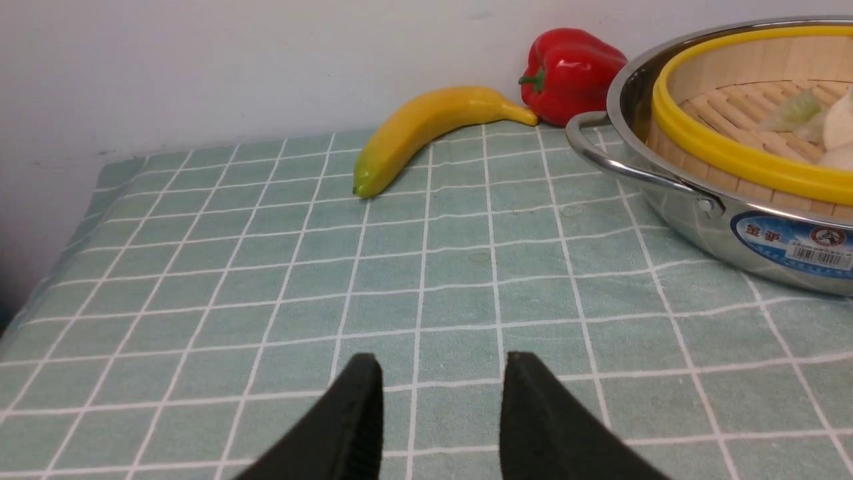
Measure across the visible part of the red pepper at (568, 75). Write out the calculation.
Actual size: about 7.7 cm
Endpoints: (547, 122), (588, 33)
Size in pixels = sqrt((588 - 547)^2 + (122 - 33)^2) = 98 px
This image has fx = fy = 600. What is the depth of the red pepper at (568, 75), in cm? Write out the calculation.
Depth = focal length * actual size / size in pixels = 600 * 7.7 / 98 = 47.1 cm
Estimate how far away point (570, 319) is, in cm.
33.9
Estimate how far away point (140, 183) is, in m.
0.541
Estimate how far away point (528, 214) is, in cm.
42.3
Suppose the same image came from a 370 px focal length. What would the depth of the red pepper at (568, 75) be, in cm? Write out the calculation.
Depth = focal length * actual size / size in pixels = 370 * 7.7 / 98 = 29.1 cm
